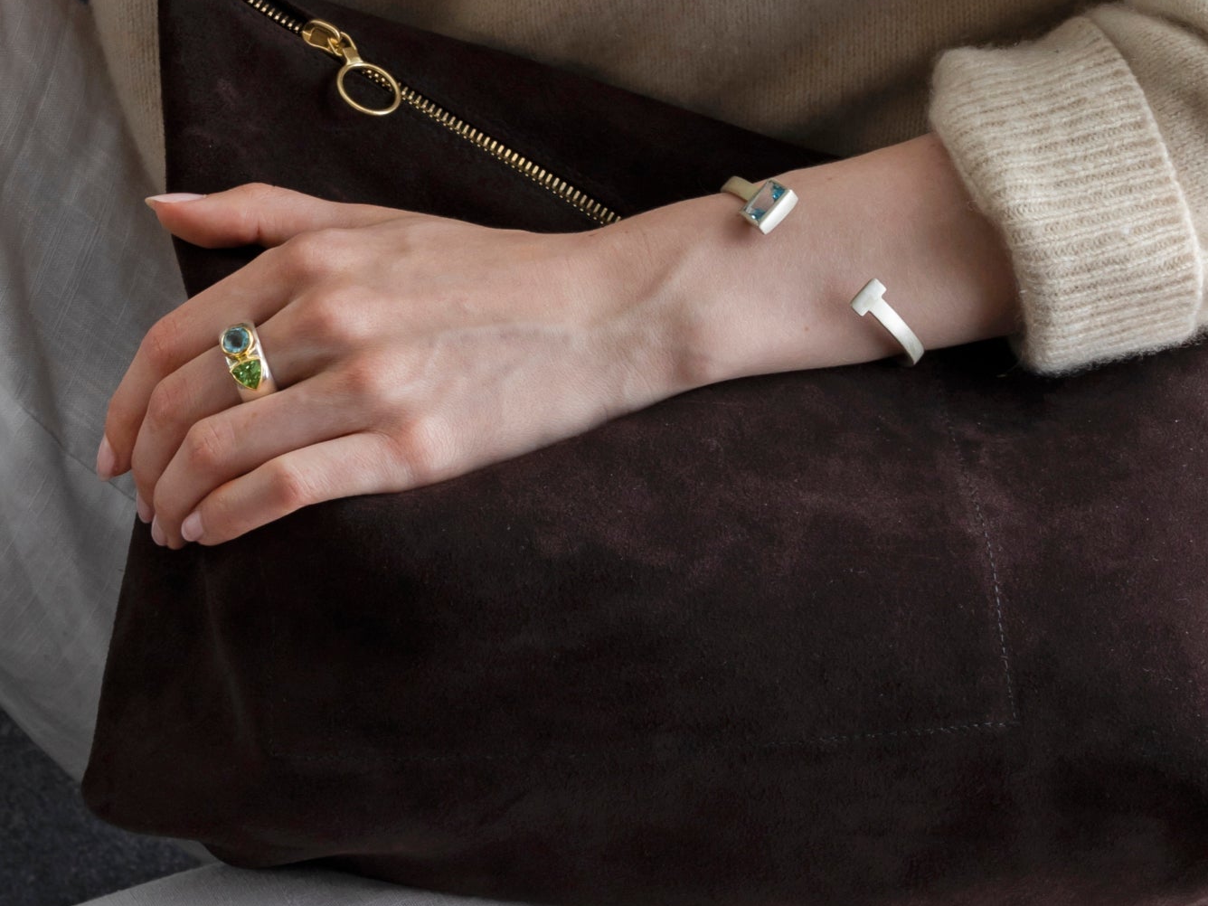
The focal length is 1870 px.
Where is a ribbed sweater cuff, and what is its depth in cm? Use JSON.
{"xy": [1073, 193], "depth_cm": 60.4}
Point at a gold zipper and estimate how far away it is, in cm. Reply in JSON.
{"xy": [414, 96], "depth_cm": 64.8}
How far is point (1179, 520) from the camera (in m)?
0.601
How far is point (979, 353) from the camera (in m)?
0.653
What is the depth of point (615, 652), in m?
0.564
